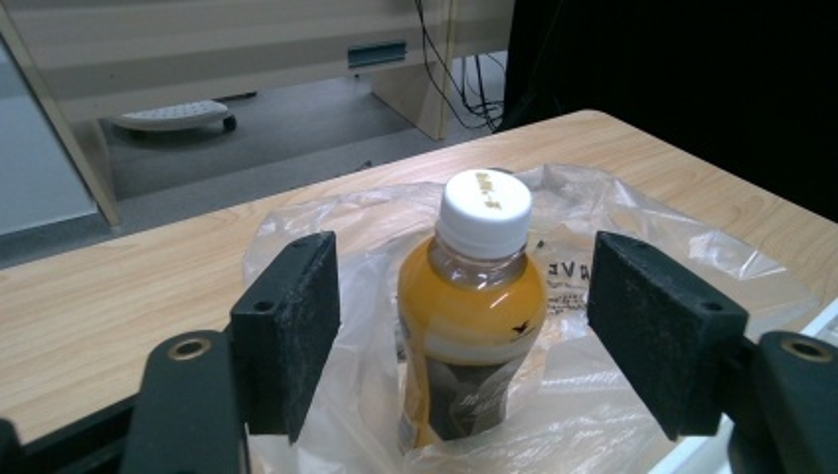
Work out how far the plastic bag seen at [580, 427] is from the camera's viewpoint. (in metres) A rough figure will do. 0.16 m
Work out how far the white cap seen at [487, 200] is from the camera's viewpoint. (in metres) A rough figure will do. 0.14 m
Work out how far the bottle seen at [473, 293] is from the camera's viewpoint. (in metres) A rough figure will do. 0.15 m
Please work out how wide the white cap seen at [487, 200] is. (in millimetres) 28 mm
